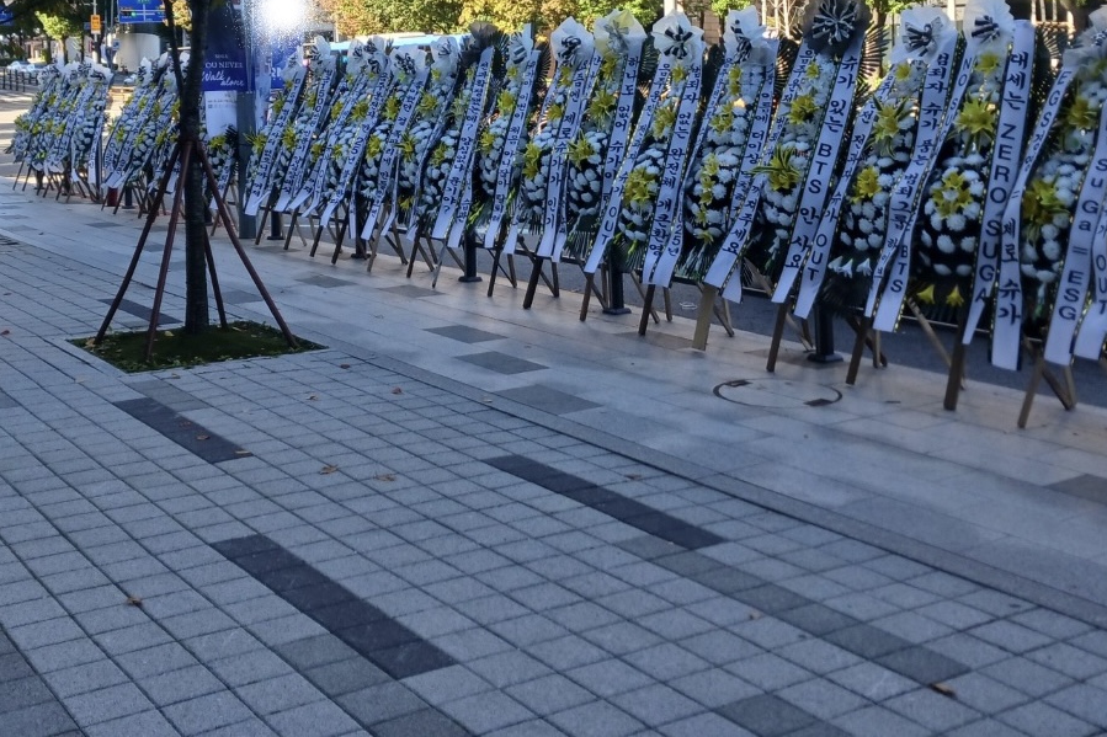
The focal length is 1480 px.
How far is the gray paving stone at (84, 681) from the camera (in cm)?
465.6
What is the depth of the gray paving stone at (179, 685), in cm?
459.4
